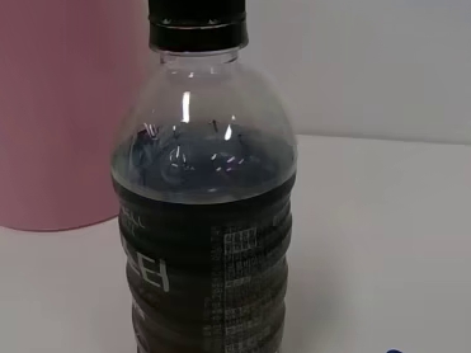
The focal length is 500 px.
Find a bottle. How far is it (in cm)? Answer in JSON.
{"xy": [203, 177], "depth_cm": 15.9}
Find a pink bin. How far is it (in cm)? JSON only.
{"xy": [28, 13], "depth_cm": 28.2}
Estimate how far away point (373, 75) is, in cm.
45.6
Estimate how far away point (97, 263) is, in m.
0.33
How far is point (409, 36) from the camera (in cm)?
43.0
